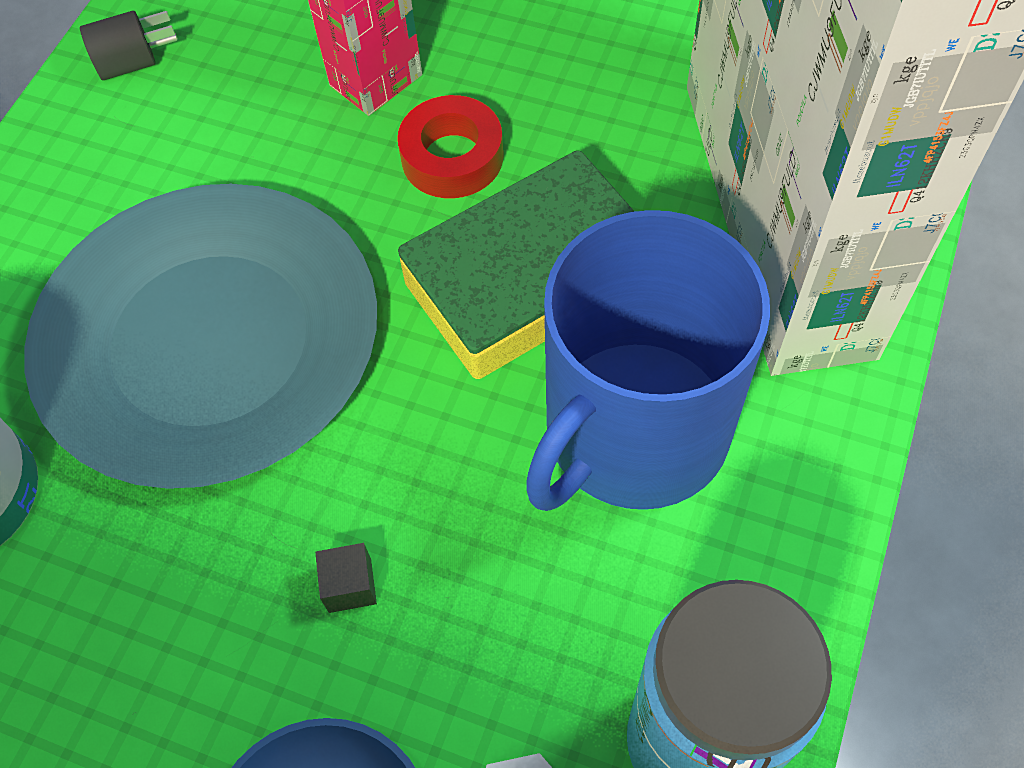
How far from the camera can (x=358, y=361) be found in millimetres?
564

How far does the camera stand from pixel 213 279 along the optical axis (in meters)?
0.605

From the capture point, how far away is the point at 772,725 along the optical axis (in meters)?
0.358

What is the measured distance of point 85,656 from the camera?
51.5cm

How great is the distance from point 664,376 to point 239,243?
0.784 feet

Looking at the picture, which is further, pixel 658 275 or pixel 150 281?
pixel 150 281

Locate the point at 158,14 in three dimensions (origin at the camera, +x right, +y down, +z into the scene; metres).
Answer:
(-0.209, -0.219, 0.670)

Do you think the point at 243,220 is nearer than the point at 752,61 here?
No

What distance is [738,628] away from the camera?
373 millimetres

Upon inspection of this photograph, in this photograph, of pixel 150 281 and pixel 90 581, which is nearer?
pixel 90 581

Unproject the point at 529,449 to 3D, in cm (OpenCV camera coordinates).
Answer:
(0.9, 3.2, 55.6)

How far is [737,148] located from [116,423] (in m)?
0.338

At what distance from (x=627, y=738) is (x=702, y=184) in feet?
1.000

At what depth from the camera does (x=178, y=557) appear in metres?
0.536

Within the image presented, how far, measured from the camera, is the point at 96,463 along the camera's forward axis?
1.777 ft

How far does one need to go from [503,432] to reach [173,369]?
173 millimetres

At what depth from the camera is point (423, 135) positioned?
0.633 metres

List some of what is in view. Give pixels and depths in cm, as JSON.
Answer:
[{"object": "plate", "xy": [200, 336], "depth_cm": 58.8}, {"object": "mug", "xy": [646, 338], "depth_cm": 57.0}]
